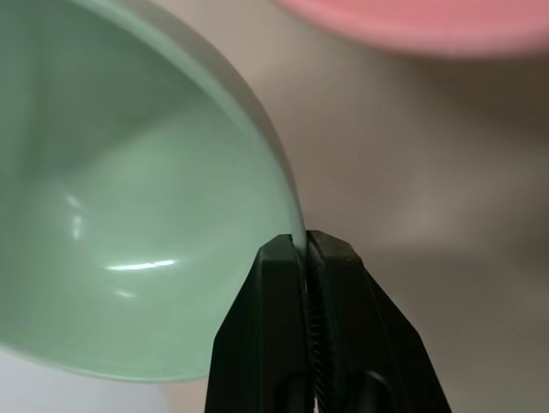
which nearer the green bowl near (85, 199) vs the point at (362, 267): The point at (362, 267).
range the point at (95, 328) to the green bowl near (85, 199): 0.045 m.
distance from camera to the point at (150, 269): 0.143 m.
